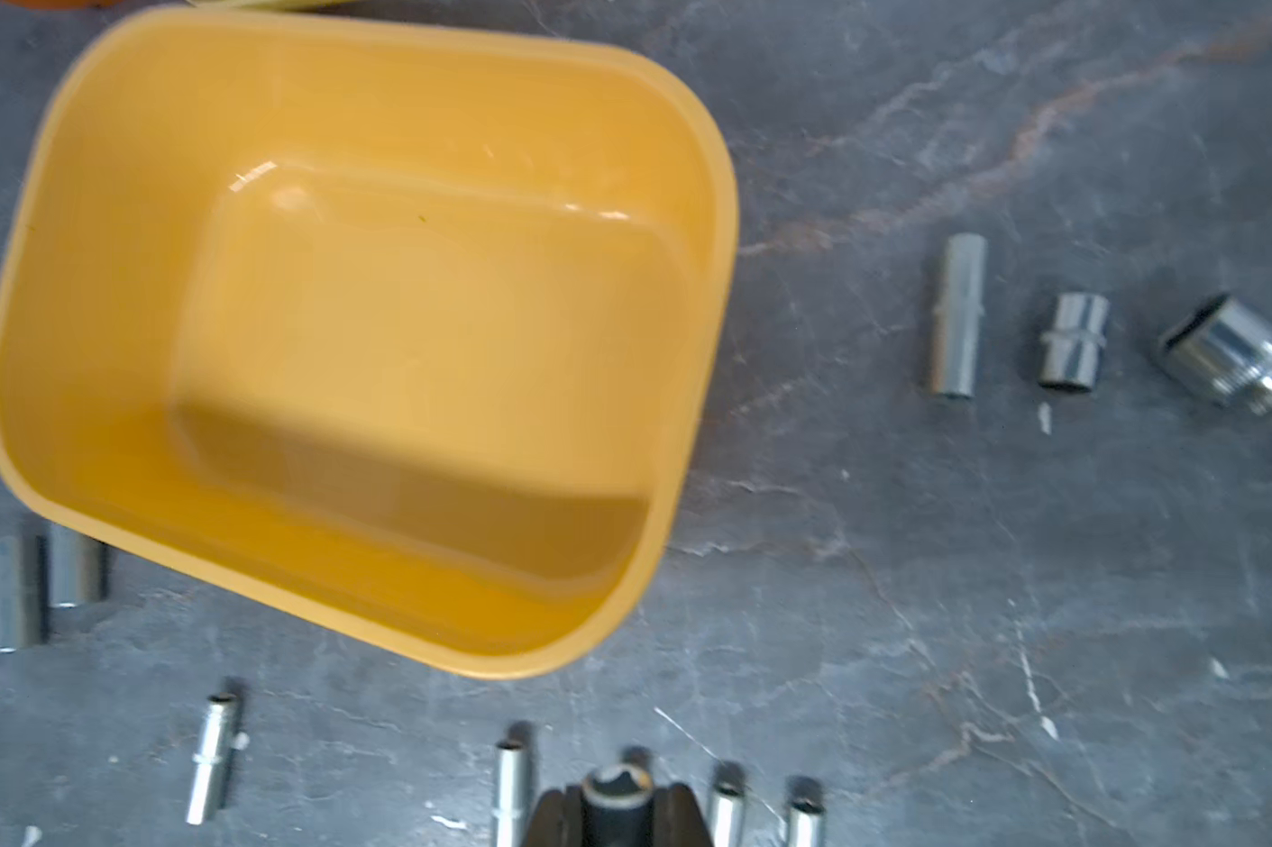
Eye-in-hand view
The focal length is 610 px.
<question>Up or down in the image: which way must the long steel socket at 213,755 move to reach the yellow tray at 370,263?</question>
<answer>up</answer>
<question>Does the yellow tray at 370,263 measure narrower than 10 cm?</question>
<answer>no</answer>
